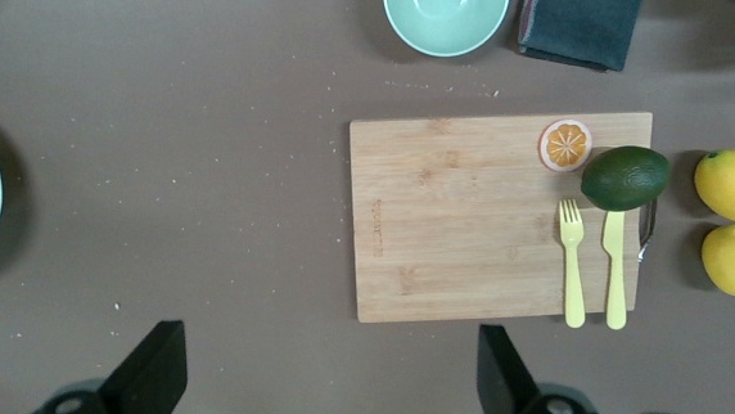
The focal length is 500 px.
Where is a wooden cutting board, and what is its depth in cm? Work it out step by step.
Position in the image: (456, 197)
Edges: (500, 117), (507, 316)
Apparent size = √((507 - 500)² + (316 - 117)²) = 199 px
Real size ≈ 23.6 cm
Depth = focal length · real size / apparent size = 500 · 23.6 / 199 = 59.3 cm
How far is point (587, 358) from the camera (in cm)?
61.0
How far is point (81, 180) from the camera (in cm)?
55.7
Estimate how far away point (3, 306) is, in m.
0.589
